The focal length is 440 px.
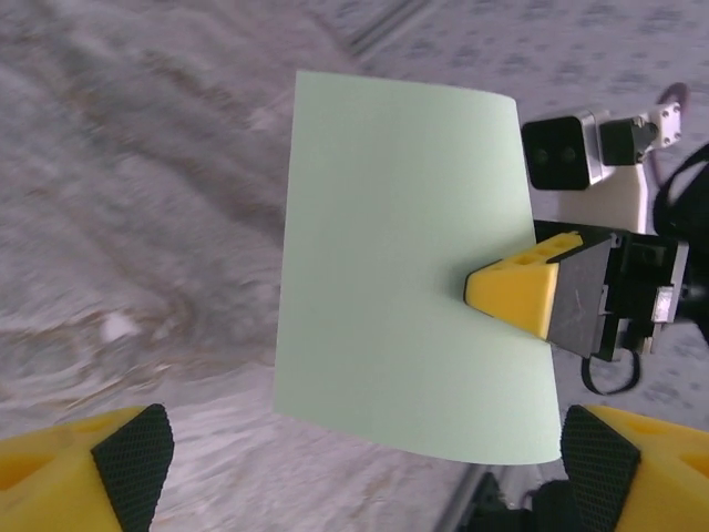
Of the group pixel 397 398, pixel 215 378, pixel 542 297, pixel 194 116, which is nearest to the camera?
pixel 542 297

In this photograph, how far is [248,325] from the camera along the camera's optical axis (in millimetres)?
351

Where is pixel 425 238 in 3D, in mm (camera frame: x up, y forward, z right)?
(13, 206, 31)

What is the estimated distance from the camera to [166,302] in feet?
0.979

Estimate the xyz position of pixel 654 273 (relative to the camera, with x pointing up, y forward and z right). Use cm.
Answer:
(-0.3, 21.4, 14.6)

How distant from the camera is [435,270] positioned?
0.208m

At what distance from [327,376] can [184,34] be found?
1.236 ft

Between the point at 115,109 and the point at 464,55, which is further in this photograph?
the point at 464,55

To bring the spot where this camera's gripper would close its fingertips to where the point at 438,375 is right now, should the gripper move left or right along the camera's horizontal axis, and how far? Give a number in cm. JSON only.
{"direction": "right", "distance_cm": 3.6}

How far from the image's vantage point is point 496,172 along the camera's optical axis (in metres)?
0.206

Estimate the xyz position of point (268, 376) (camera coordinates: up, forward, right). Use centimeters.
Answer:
(-8.8, 34.9, -7.3)

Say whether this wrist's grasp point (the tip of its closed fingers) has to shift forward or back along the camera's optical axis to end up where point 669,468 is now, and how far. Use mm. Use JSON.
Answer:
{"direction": "back", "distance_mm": 30}

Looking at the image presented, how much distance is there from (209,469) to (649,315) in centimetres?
27.0

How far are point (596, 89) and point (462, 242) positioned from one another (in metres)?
0.618

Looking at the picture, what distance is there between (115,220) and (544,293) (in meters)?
0.268

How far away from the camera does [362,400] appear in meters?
0.214

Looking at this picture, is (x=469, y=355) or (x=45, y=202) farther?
(x=45, y=202)

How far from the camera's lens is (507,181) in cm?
20.8

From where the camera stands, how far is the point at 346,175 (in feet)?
0.688

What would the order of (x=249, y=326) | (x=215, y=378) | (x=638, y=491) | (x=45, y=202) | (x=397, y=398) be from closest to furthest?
(x=638, y=491) → (x=397, y=398) → (x=45, y=202) → (x=215, y=378) → (x=249, y=326)

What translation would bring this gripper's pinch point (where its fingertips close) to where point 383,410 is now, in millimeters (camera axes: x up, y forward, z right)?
(-35, 120, 10)

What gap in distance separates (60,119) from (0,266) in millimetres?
112

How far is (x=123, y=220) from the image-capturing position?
0.294 meters

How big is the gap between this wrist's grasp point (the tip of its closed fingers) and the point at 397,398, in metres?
0.124

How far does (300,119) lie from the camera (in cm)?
21.2

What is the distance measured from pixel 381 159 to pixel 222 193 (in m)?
0.219

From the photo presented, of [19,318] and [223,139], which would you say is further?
[223,139]
